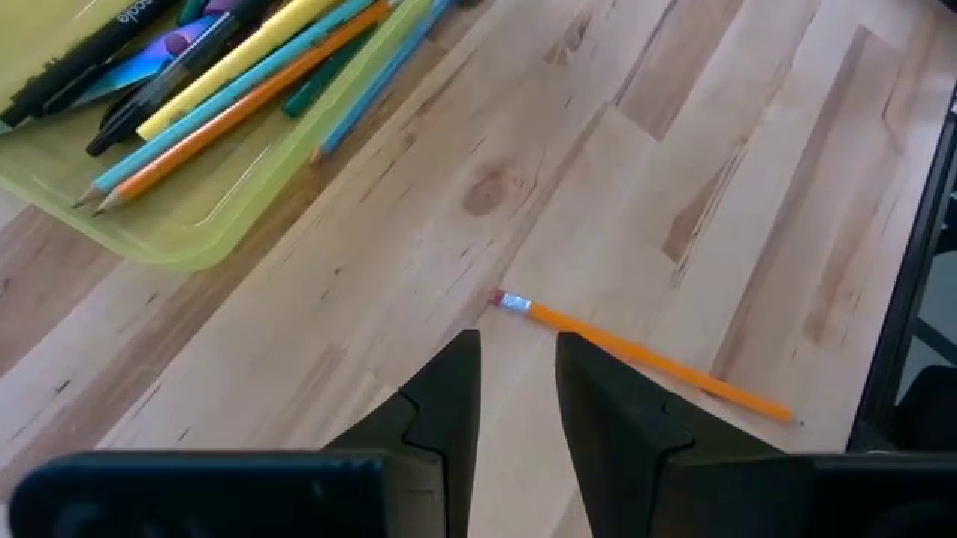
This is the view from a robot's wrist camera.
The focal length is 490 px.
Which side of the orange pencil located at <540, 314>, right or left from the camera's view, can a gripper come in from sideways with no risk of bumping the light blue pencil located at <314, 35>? Right.
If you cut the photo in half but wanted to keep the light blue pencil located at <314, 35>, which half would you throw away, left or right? Right.
